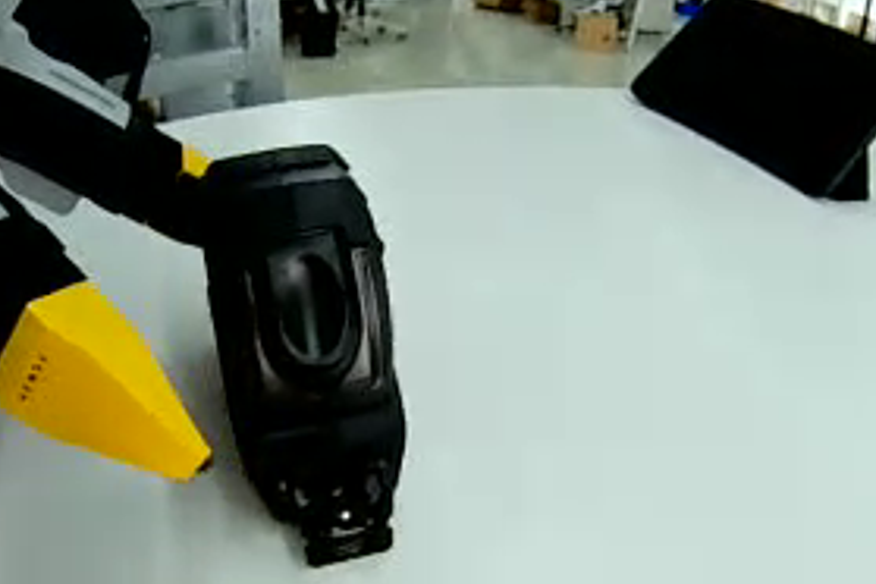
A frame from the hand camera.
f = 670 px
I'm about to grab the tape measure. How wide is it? About 4.9 cm.
